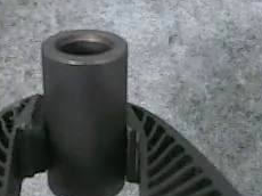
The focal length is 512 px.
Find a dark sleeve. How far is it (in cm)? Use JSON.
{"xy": [84, 81], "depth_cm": 11.3}
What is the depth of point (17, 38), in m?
0.26
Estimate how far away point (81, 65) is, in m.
0.11
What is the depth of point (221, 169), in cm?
22.2
